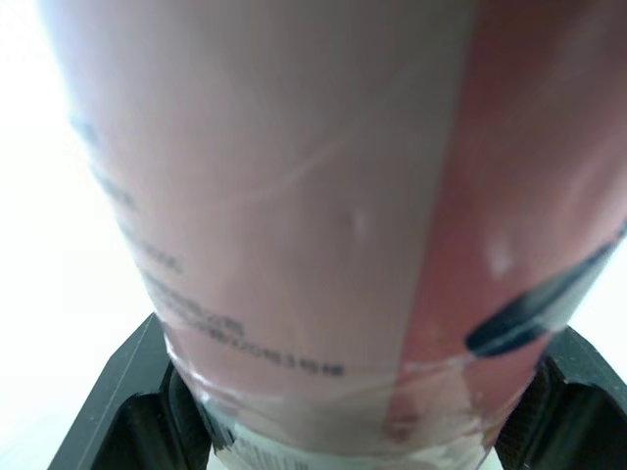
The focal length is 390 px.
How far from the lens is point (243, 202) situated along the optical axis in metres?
0.044

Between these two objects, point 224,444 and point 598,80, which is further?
point 224,444

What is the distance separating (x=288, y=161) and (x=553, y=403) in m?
0.059

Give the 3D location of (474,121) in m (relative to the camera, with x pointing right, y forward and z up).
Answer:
(0.017, 0.041, 0.012)

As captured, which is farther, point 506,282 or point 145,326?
point 145,326

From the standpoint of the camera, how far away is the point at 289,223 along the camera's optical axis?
44mm

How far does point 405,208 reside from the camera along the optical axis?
0.044 metres

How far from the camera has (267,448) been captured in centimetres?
6.1

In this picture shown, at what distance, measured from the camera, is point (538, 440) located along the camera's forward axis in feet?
0.213

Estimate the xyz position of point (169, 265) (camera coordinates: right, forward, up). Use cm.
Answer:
(-2.0, 5.2, -0.4)

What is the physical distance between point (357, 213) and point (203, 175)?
0.018m

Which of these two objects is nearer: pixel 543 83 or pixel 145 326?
pixel 543 83

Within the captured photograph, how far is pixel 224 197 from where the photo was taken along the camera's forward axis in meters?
0.045

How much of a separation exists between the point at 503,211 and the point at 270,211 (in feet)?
0.092

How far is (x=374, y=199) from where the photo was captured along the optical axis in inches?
1.70

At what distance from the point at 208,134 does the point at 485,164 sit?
3.1cm

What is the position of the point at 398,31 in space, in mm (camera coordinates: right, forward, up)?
(8, 36, 19)

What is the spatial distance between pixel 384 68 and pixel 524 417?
0.064 m

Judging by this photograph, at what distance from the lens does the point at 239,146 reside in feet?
0.137

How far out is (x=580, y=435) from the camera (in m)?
0.061
